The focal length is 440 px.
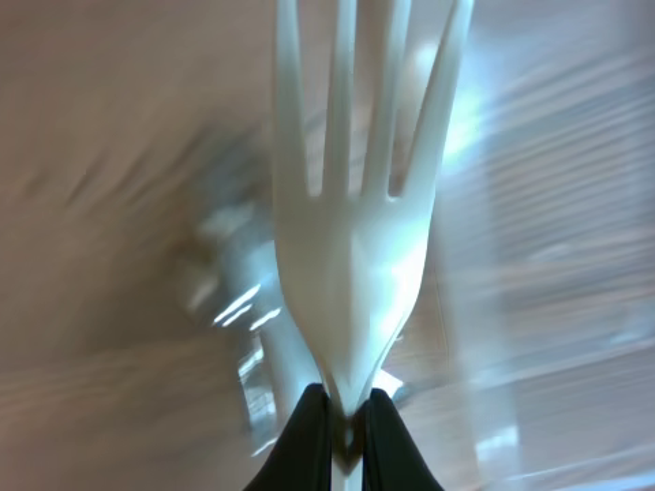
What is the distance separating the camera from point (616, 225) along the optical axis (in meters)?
0.293

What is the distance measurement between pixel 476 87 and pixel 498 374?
0.641 ft

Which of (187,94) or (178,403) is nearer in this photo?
(187,94)

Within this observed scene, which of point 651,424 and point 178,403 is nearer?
point 178,403

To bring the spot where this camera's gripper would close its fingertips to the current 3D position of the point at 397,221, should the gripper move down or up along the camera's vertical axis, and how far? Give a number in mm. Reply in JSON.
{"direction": "up", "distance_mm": 49}

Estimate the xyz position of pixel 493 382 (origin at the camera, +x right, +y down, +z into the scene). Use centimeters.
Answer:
(11.8, 9.8, 30.8)

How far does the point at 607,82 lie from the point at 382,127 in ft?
0.494

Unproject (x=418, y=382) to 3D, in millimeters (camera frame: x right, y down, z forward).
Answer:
(63, 95, 305)

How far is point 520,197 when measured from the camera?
0.938ft

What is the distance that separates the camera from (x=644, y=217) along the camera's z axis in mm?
293

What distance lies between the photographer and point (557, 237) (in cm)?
29.2

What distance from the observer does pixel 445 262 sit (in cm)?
29.1

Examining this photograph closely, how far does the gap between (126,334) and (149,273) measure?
0.043 m

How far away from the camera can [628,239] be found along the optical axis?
0.295 metres

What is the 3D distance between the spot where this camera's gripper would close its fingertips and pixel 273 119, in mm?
209

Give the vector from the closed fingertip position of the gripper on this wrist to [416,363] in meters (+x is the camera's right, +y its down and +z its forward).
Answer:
(0.058, 0.047, 0.207)

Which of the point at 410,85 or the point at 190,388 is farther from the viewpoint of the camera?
the point at 190,388

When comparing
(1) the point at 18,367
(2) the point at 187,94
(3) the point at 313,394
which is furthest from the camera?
(1) the point at 18,367

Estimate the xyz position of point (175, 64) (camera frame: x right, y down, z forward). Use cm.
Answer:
(-8.8, -10.5, 26.2)

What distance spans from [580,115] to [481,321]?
150 millimetres

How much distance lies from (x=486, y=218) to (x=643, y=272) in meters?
0.125

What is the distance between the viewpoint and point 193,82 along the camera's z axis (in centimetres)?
26.4

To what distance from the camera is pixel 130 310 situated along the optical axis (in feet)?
0.933

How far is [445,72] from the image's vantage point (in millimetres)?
269

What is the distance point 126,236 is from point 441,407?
238 millimetres

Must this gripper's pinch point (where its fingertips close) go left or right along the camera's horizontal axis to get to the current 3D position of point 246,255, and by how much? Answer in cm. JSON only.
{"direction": "left", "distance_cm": 5.4}

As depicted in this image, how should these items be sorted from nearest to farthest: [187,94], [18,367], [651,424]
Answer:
[187,94] < [18,367] < [651,424]
